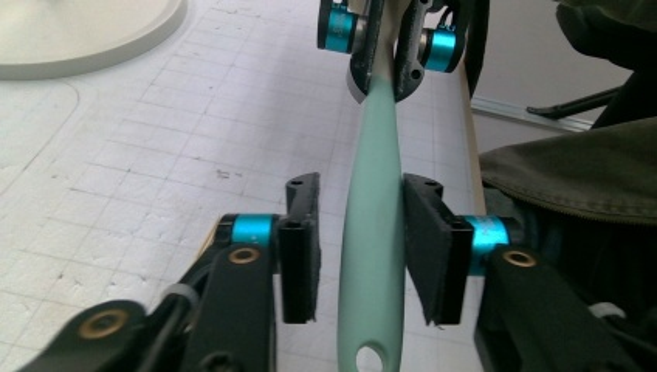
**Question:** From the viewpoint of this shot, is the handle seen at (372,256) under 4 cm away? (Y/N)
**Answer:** N

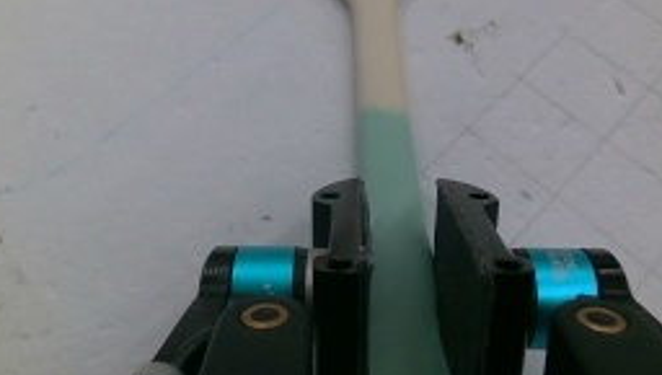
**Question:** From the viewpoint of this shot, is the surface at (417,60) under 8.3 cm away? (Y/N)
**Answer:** N

